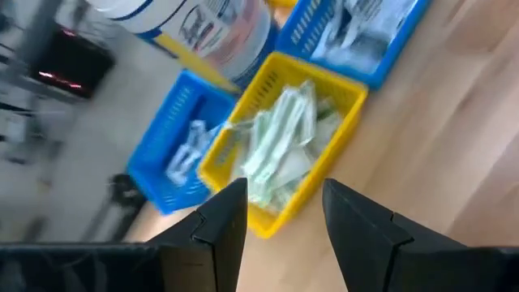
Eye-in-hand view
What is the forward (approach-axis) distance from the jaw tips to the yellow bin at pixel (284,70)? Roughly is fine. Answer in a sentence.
The approach depth from the fingertips to the yellow bin at pixel (284,70) is about 8 in.
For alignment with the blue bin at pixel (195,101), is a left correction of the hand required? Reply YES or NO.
YES
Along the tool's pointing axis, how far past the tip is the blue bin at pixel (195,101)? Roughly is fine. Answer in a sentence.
Ignoring sideways offset, the blue bin at pixel (195,101) is ahead of the fingertips along the tool axis by 11 in.
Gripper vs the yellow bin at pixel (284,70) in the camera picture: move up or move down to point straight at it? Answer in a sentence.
In this camera frame, the fingers aim at the yellow bin at pixel (284,70) once they move up.
